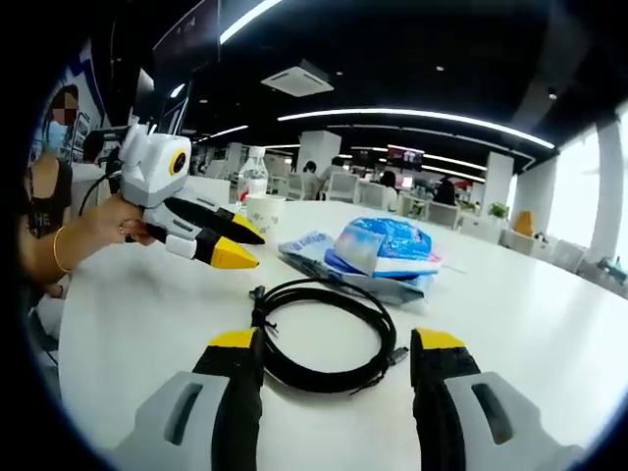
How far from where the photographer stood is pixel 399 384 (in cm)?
12.3

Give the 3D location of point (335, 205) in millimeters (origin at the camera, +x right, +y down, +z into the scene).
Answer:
(2, -171, 1046)

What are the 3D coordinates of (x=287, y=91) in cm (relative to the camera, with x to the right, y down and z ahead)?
(-96.6, -298.6, 336.8)

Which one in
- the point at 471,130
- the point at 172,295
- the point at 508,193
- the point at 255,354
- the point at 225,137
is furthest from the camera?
the point at 225,137

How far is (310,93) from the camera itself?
3475mm

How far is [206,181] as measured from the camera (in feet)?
5.651

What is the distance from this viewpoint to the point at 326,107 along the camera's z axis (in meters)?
4.133

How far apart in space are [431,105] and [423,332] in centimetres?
451.5

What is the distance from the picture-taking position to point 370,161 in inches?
147.17

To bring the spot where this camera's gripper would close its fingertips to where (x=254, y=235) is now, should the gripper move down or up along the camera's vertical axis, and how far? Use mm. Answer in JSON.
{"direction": "up", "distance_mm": 61}

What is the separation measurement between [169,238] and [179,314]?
72 millimetres

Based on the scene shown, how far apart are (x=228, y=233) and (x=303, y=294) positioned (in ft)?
0.372

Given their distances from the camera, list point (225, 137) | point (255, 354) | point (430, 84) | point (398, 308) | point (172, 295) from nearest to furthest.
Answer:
1. point (255, 354)
2. point (172, 295)
3. point (398, 308)
4. point (430, 84)
5. point (225, 137)

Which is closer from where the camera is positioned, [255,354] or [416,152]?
[255,354]

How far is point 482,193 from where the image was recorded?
14.858ft

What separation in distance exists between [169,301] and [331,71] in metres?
3.917

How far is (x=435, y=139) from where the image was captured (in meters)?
4.711

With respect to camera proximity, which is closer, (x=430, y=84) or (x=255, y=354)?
(x=255, y=354)

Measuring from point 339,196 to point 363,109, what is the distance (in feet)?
7.694

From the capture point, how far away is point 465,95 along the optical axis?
239.1 cm

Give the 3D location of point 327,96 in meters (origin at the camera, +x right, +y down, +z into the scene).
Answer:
(-0.163, -3.078, 3.739)

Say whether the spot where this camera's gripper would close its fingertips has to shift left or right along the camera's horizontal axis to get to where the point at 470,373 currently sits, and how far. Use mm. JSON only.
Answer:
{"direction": "right", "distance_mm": 39}

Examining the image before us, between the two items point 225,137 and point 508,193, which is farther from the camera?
point 225,137

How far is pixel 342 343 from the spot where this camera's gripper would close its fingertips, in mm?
49

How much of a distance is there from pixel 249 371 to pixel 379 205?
293.1cm

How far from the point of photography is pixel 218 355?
7.3cm

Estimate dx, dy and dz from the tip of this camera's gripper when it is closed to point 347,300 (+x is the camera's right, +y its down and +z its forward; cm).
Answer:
(0.3, 1.0, 8.7)
